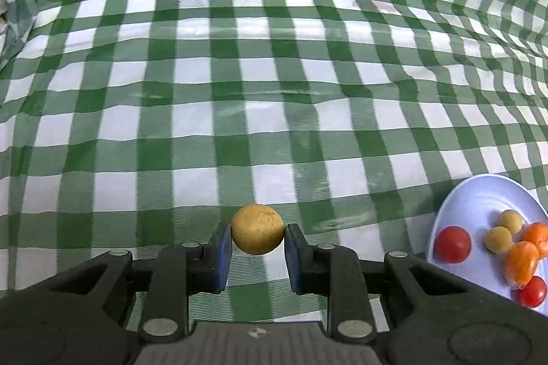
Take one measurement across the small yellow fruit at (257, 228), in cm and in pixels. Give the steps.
Physical size ~ 2.3 cm
Edge pixels: (257, 204), (257, 255)
Size in pixels = 255 - 204 = 51 px
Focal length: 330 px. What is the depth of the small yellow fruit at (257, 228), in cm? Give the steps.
Distance = focal length * physical size / size in pixels = 330 * 2.3 / 51 = 14.9 cm
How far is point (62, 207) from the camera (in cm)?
20.8
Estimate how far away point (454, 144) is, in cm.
29.4
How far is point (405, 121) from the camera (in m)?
0.298
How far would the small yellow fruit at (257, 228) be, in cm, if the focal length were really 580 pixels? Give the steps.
Distance = focal length * physical size / size in pixels = 580 * 2.3 / 51 = 26.2 cm
